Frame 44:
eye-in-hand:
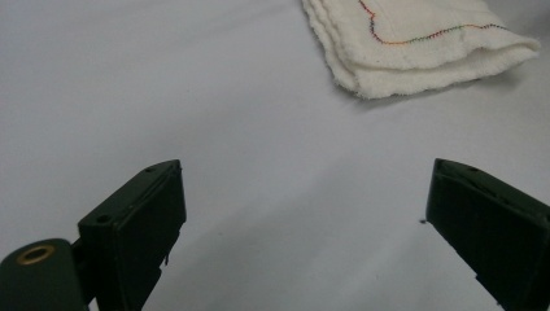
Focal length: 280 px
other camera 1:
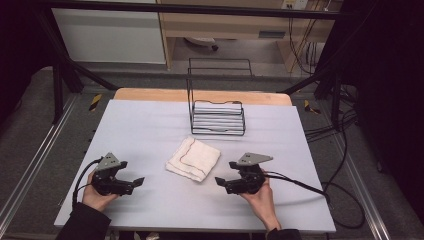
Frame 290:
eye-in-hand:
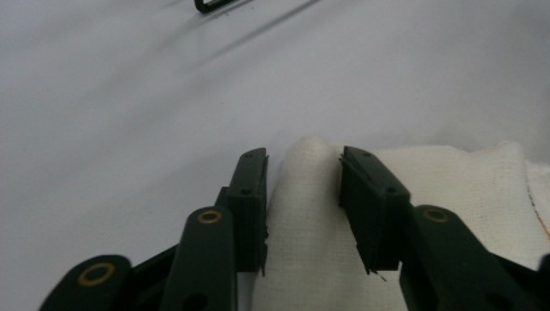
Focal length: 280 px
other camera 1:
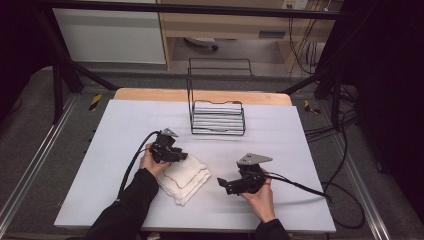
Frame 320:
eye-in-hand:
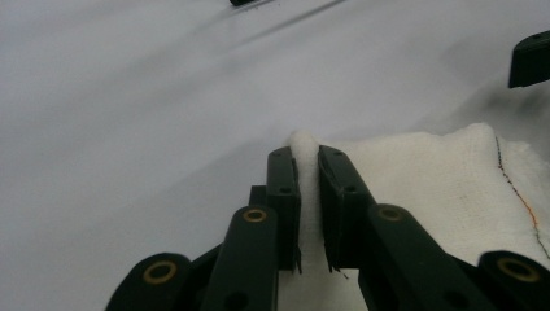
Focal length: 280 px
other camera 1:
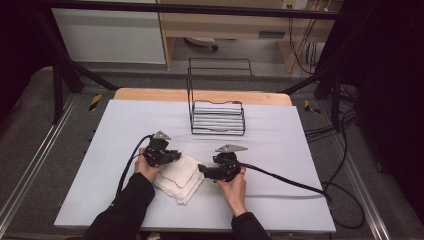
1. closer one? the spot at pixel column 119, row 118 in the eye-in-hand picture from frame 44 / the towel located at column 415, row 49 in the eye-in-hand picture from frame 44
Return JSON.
{"value": "spot at pixel column 119, row 118 in the eye-in-hand picture from frame 44"}
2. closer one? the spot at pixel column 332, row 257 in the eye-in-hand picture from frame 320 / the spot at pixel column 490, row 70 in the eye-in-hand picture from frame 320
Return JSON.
{"value": "spot at pixel column 332, row 257 in the eye-in-hand picture from frame 320"}
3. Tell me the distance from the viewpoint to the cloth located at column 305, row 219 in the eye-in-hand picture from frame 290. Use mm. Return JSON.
{"value_mm": 86}
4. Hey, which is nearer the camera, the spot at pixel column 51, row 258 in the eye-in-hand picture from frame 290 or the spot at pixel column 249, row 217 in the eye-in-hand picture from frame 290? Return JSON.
{"value": "spot at pixel column 249, row 217 in the eye-in-hand picture from frame 290"}
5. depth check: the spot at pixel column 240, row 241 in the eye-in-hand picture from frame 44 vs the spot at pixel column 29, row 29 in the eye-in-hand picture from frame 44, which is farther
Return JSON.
{"value": "spot at pixel column 29, row 29 in the eye-in-hand picture from frame 44"}
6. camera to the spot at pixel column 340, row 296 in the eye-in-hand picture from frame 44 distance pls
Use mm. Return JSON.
{"value_mm": 120}
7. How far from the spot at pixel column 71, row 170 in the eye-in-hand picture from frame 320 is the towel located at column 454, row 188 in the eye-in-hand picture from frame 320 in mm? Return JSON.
{"value_mm": 140}
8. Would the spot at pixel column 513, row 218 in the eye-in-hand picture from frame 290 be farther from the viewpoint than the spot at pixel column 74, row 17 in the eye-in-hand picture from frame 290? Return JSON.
{"value": false}
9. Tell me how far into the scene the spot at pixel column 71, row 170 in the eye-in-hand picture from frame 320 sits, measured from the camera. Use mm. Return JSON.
{"value_mm": 105}
